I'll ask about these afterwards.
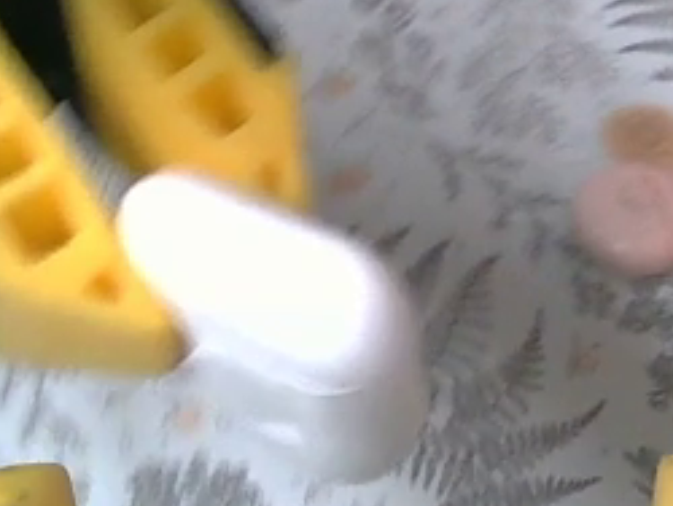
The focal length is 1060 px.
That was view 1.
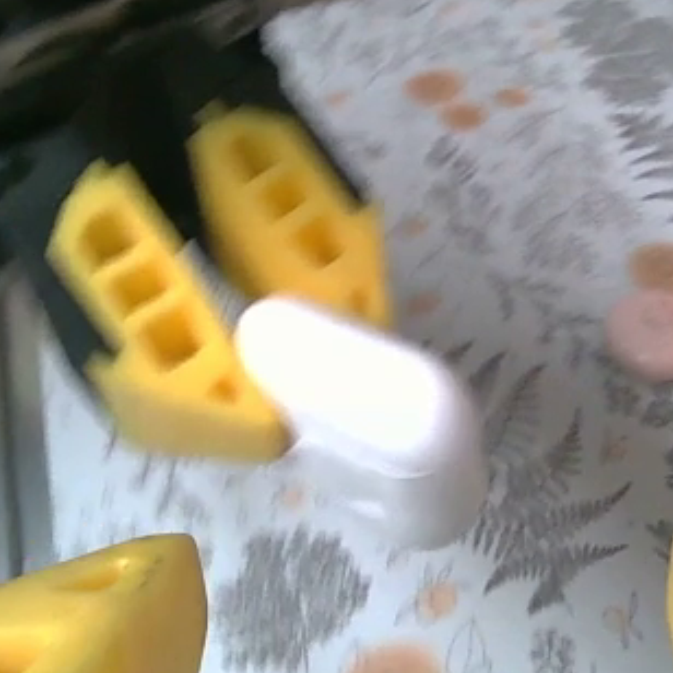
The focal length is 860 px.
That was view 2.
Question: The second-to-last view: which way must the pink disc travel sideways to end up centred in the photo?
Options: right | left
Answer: left

